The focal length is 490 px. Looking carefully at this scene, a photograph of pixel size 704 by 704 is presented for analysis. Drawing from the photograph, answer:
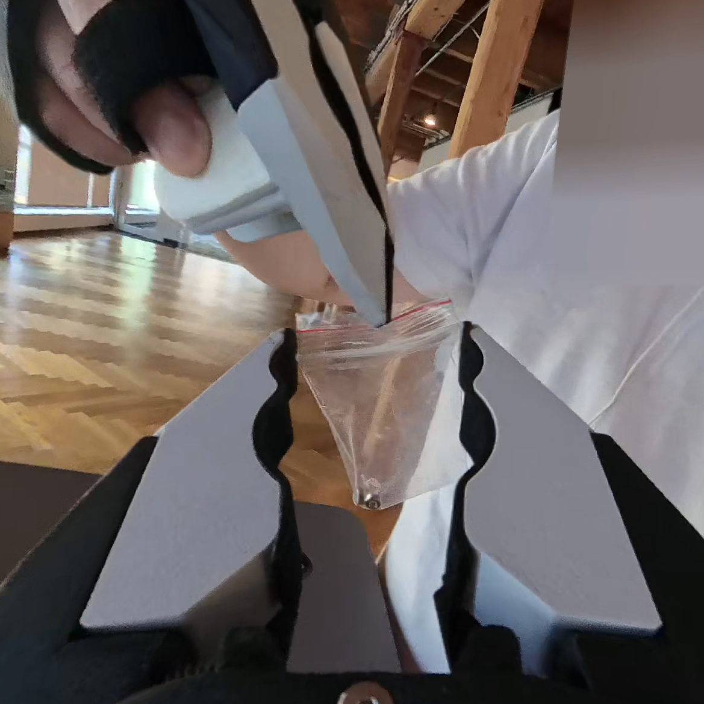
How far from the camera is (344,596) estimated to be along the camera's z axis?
0.298 meters

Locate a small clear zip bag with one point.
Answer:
(376, 398)

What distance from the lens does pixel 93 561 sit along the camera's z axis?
0.071 meters

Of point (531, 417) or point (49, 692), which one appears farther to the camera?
point (531, 417)

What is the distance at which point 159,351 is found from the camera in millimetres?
3933

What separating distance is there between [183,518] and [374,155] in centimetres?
12.3

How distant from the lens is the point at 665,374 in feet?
0.770

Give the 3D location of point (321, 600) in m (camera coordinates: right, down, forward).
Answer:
(-0.018, 0.152, 0.290)

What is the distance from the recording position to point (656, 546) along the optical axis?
0.220 ft

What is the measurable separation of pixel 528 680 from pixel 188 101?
0.473 feet

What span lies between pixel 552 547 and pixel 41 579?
0.073 meters

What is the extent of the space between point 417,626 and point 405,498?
0.556ft

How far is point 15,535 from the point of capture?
288 millimetres

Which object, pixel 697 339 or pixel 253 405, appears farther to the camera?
pixel 697 339

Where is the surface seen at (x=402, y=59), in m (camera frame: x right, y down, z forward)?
(0.430, -2.380, 4.071)

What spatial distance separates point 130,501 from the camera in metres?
0.081

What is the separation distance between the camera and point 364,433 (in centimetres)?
14.0

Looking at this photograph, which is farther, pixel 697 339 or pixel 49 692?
pixel 697 339
